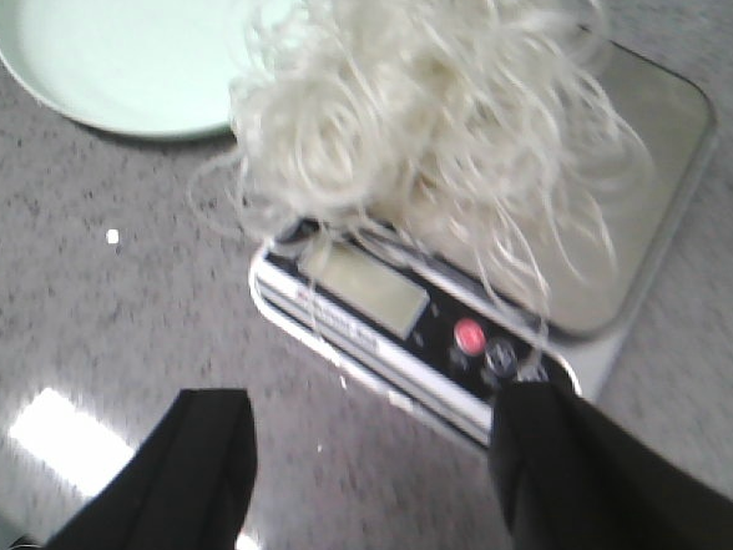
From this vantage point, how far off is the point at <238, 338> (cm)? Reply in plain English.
I'd estimate 27.4 cm.
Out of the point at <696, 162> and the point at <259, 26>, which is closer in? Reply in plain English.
the point at <696, 162>
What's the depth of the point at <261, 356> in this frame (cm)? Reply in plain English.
27.2 cm.
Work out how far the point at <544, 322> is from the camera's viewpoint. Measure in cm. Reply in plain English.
Roughly 25.4 cm.
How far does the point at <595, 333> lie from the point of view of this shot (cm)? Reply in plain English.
Roughly 25.1 cm.
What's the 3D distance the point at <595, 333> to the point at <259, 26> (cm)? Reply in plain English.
approx 23.3 cm
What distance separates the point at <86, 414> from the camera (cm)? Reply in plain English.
The point at <86, 414> sits about 25.9 cm away.
